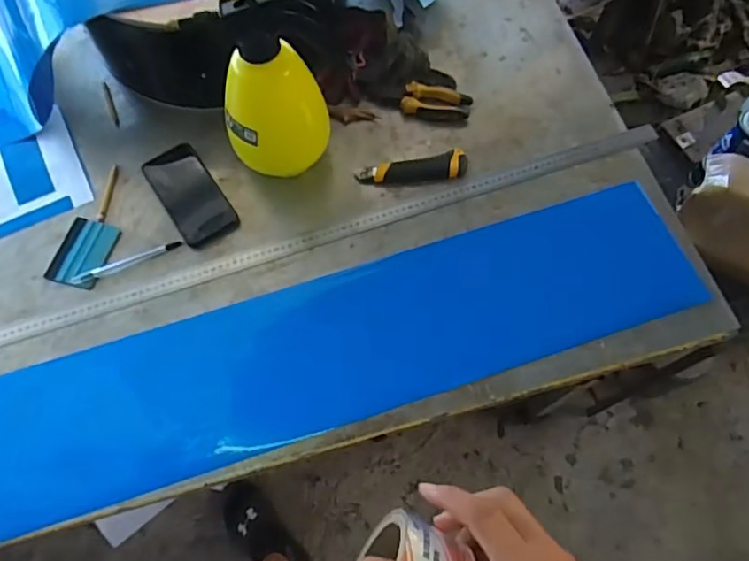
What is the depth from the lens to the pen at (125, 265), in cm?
78.0
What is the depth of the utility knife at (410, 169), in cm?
82.2
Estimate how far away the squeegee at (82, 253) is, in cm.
78.5
